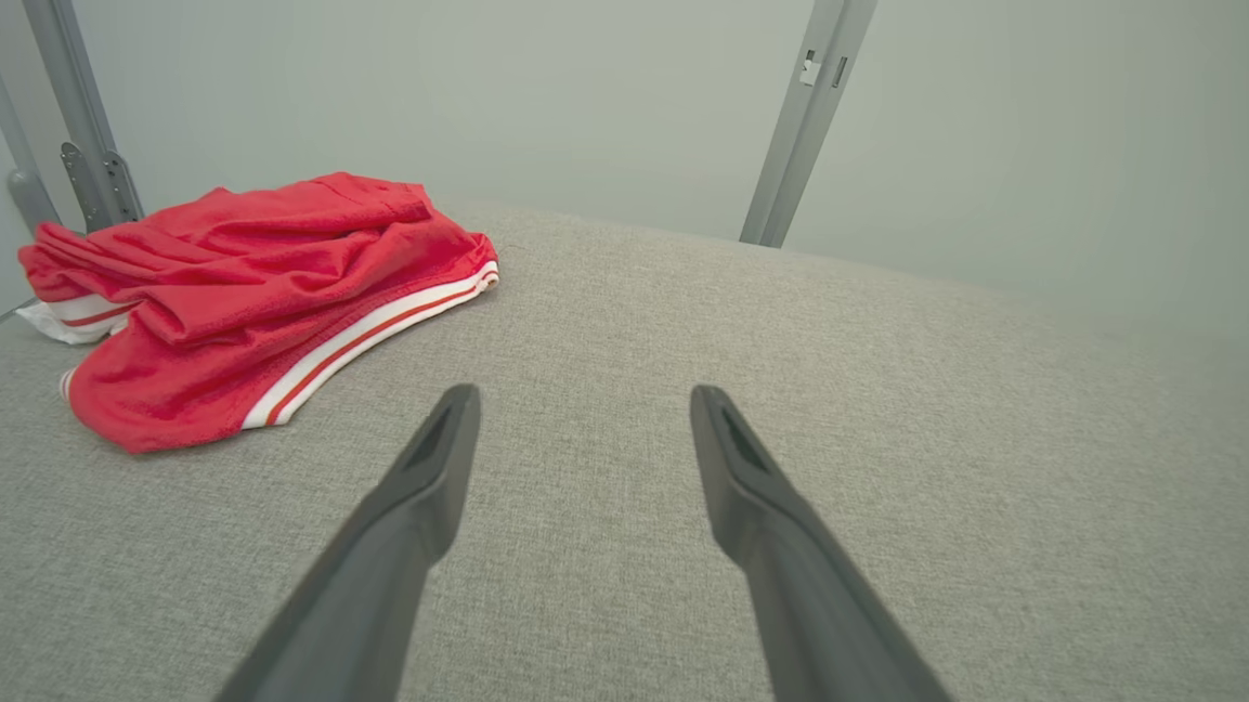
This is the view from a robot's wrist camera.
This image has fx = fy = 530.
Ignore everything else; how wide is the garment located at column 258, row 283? My estimate is 19 cm.
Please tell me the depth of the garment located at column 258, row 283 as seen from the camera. The depth is 24 cm.
